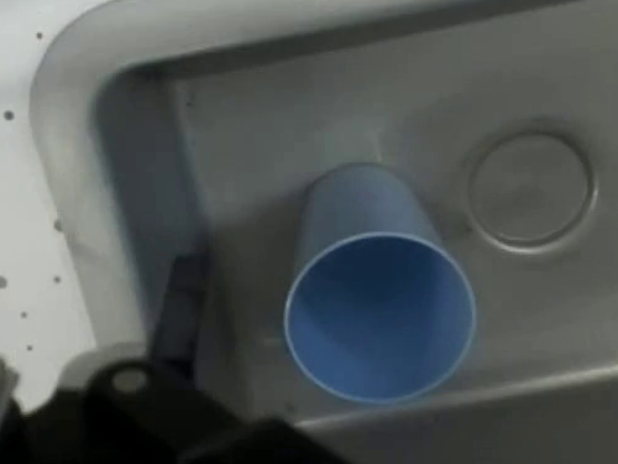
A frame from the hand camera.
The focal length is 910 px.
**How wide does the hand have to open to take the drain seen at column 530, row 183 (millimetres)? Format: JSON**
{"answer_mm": 37}

